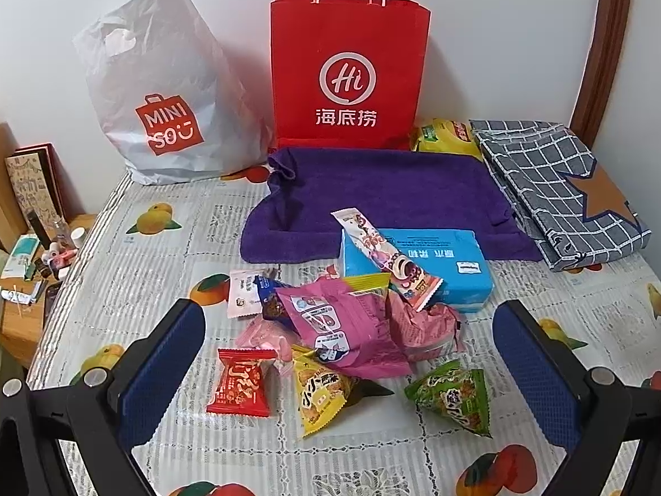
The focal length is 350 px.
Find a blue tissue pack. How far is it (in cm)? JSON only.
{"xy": [451, 255], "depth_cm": 35.4}
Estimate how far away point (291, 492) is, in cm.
20.6
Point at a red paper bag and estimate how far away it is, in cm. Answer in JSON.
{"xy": [347, 59], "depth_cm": 47.8}
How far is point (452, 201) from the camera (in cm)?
52.3
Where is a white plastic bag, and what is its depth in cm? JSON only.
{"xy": [168, 100], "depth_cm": 42.8}
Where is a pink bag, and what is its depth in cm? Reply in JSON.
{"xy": [347, 327], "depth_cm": 25.0}
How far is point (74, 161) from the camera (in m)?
0.626
